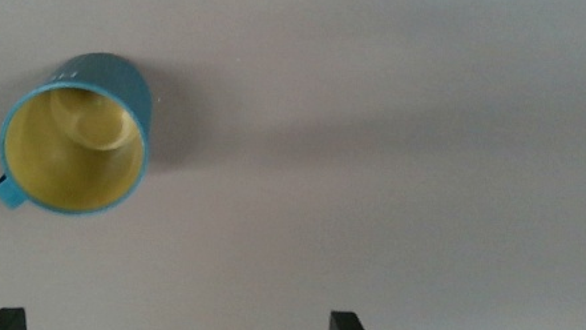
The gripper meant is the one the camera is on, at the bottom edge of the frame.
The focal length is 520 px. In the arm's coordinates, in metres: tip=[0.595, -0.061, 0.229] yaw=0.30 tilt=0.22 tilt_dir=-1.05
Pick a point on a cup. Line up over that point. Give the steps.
Cup: pixel (73, 140)
Spot straight below the gripper: (183, 115)
Error right in the picture ≈ -0.083 m
Error up in the picture ≈ -0.016 m
Picture right, in the arm's axes = (cos(yaw), sin(yaw)) = (cos(0.30), sin(0.30)) = (0.955, 0.296)
Picture up, in the arm's axes = (-sin(yaw), cos(yaw)) = (-0.296, 0.955)
Move = error right * picture right + error up * picture up = -0.083 * (0.955, 0.296) + (-0.016) * (-0.296, 0.955) = (-0.075, -0.040) m
Target = tip + move = (0.595, -0.061) + (-0.075, -0.040) = (0.520, -0.101) m
Distance to move = sqrt((-0.075)^2 + (-0.040)^2) = 0.085 m
Lined up to begin with (within 0.02 m)? 0.085 >= 0.02, so no
